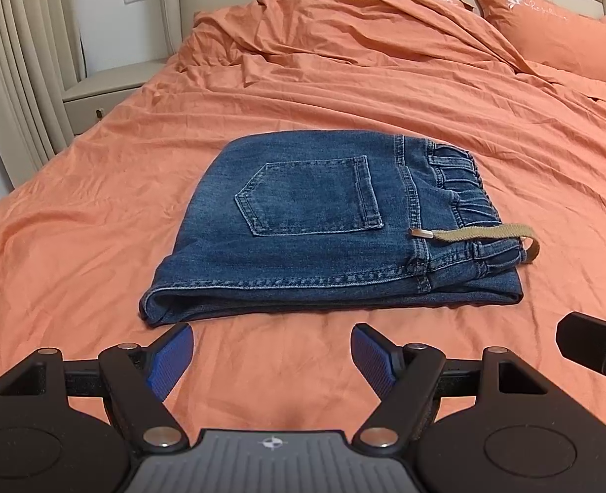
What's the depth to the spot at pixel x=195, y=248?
31.8 centimeters

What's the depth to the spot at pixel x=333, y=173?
39.2 centimeters

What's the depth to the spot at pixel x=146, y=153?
48.9 centimeters

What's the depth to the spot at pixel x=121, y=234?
35.6 centimeters

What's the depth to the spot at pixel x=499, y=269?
30.1 centimeters

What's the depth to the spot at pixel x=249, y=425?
21.6 centimeters

